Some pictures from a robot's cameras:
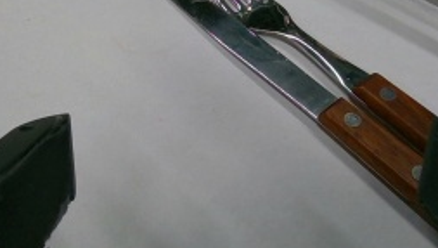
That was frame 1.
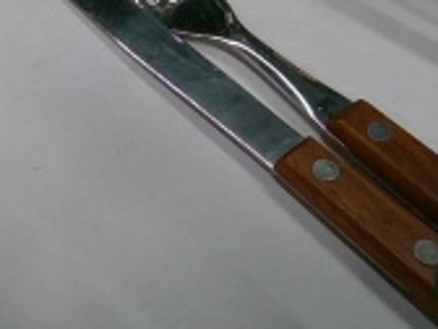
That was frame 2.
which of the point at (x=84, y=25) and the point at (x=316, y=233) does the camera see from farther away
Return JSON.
{"estimate": "point at (x=84, y=25)"}
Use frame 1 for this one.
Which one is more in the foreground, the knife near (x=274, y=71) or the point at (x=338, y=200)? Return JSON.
{"estimate": "point at (x=338, y=200)"}
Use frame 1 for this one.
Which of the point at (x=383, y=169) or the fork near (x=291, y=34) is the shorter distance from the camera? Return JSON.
{"estimate": "point at (x=383, y=169)"}
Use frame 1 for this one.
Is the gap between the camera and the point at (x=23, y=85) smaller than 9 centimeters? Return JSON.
{"estimate": false}
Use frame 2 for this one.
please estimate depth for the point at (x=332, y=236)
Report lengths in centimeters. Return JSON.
{"estimate_cm": 13.8}
